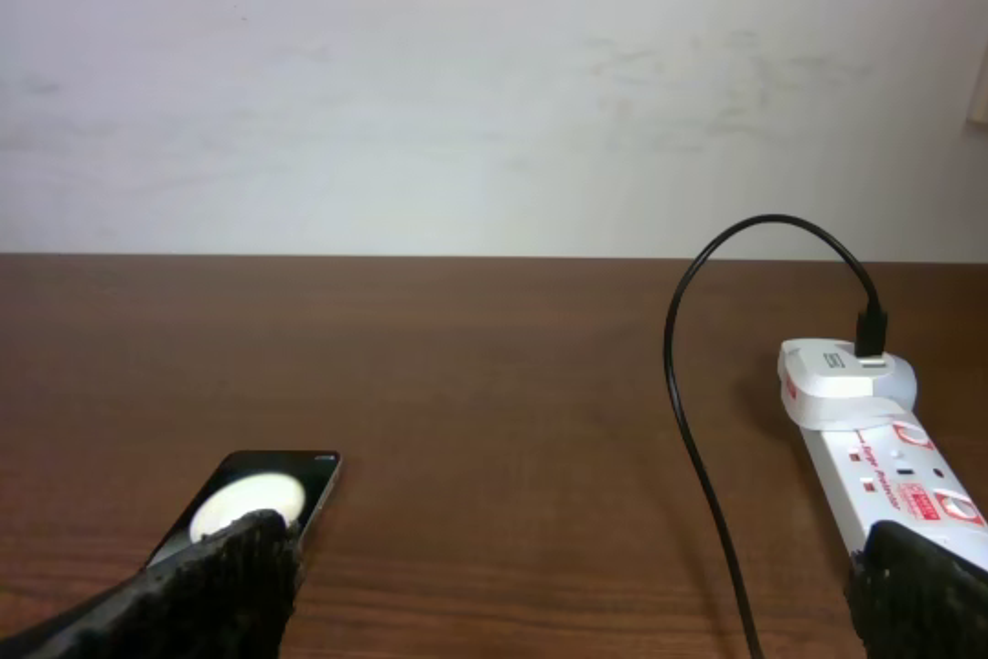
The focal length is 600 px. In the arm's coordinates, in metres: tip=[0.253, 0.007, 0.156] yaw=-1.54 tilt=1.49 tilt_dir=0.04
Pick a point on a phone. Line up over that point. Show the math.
Phone: pixel (262, 478)
Where the gripper would land: below the picture
Offset right in the picture ~ -0.187 m
Offset up in the picture ~ 0.187 m
Picture right, in the arm's axes = (cos(yaw), sin(yaw)) = (cos(-1.54), sin(-1.54)) = (0.031, -1.000)
Picture up, in the arm's axes = (-sin(yaw), cos(yaw)) = (1.000, 0.031)
Move = offset right * picture right + offset up * picture up = -0.187 * (0.031, -1.000) + 0.187 * (1.000, 0.031) = (0.181, 0.193) m
New position = tip + move = (0.253, 0.007) + (0.181, 0.193) = (0.434, 0.200) m
Distance to move = sqrt(0.181**2 + 0.193**2) = 0.265 m
Lined up before moving (within 0.02 m)? 0.265 >= 0.02, so no
